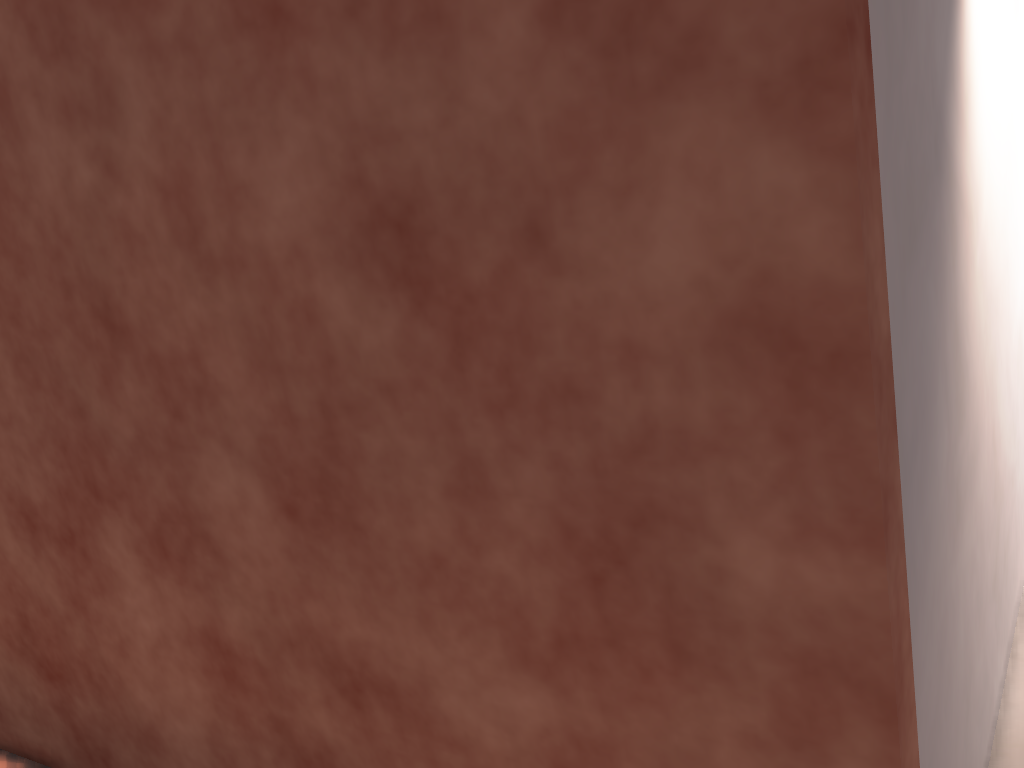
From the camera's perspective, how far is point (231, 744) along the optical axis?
1.900m

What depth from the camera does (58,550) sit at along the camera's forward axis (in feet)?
6.579

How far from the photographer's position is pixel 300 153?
132.5 cm

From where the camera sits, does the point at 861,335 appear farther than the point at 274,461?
No

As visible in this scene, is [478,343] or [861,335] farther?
[478,343]

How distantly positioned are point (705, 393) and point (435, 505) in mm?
467

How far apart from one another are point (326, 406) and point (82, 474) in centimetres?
69.5

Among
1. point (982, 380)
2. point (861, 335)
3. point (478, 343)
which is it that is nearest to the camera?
point (861, 335)

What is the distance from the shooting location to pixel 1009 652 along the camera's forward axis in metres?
2.127

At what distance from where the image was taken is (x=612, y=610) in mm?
1300

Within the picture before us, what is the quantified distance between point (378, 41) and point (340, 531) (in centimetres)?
74.2

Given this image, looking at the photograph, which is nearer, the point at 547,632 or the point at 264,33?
the point at 264,33

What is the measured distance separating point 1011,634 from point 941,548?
3.209ft

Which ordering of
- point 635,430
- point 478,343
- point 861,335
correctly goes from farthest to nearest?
point 478,343 > point 635,430 > point 861,335

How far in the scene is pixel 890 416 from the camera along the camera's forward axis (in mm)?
1094

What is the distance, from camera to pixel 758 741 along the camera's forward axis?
124.5 cm

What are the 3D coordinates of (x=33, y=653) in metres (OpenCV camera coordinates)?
(-1.088, 0.613, 2.212)

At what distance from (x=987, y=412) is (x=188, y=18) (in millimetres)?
1512

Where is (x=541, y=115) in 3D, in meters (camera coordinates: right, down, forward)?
(0.034, -0.309, 1.120)

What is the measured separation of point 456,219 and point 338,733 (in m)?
0.979

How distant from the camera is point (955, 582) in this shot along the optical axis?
4.890ft

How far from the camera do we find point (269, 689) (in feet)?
5.817

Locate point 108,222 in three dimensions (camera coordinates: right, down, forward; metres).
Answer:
(-0.657, -0.263, 1.583)
